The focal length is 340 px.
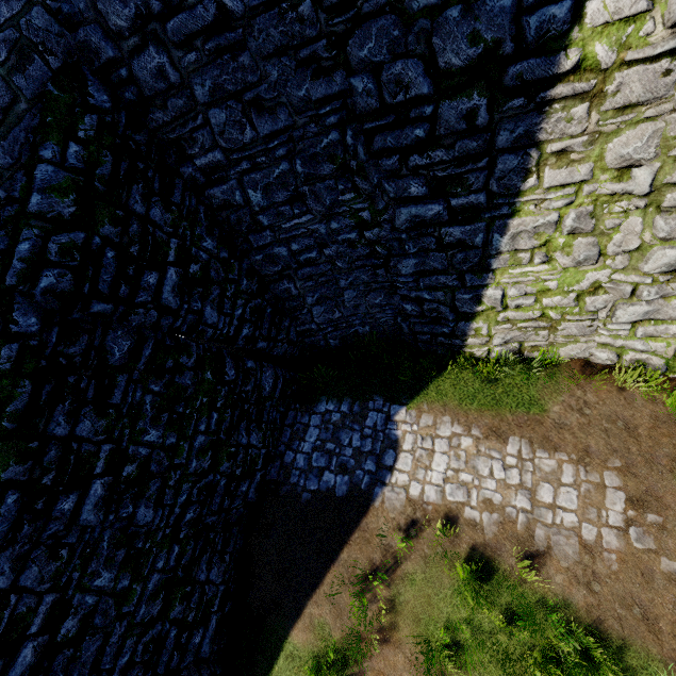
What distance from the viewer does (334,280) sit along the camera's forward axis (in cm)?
692

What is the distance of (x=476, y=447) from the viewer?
21.5 feet

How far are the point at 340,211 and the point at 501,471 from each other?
18.0 ft

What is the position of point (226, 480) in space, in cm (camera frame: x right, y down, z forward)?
(-212, 270, 644)

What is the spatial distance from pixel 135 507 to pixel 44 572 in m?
1.17

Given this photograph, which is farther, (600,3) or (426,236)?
(426,236)

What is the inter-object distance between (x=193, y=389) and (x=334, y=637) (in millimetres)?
4870

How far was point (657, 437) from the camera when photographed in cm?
584

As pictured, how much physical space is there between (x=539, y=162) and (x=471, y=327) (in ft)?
10.2

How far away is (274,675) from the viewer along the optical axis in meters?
5.96

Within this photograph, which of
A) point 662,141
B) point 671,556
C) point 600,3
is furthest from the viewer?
point 671,556

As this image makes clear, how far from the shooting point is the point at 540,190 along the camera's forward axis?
15.3 feet

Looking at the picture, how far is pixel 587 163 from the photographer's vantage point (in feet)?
14.1

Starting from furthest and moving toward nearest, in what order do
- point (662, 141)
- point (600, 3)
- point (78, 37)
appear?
point (78, 37), point (662, 141), point (600, 3)

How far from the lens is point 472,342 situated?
709 cm

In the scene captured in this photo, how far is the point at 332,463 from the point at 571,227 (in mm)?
5936

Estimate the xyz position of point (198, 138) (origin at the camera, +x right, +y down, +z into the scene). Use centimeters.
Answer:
(-211, -301, 515)

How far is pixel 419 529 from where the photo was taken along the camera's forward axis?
616cm

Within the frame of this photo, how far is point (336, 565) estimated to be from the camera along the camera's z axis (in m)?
6.24

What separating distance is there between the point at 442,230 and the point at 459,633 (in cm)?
652

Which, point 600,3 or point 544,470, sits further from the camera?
point 544,470

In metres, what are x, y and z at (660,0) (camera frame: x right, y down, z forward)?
(2.99, -3.13, 3.17)
